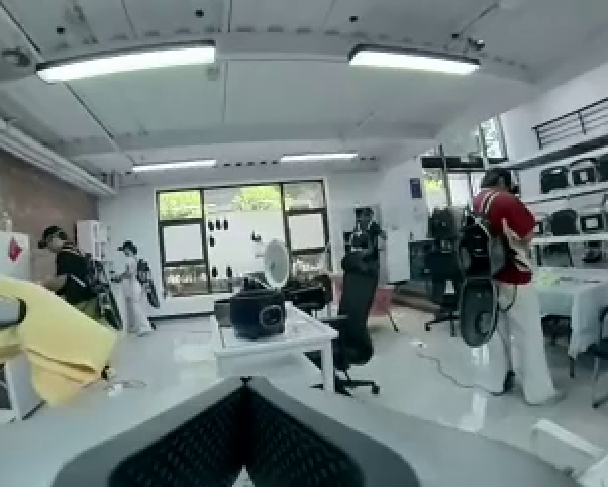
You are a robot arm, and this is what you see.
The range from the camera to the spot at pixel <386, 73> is 2.9 m.
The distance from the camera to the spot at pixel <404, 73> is 3.0 m.
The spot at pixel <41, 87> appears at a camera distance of 1.9 m.
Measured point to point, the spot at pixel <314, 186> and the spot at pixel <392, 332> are 2.6 m apart.
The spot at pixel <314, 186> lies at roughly 5.0 m from the camera.
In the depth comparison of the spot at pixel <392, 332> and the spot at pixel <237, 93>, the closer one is the spot at pixel <237, 93>.
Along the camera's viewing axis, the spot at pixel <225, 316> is 1.7 m out.
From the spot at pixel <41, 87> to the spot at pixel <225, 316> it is 2.7 m.
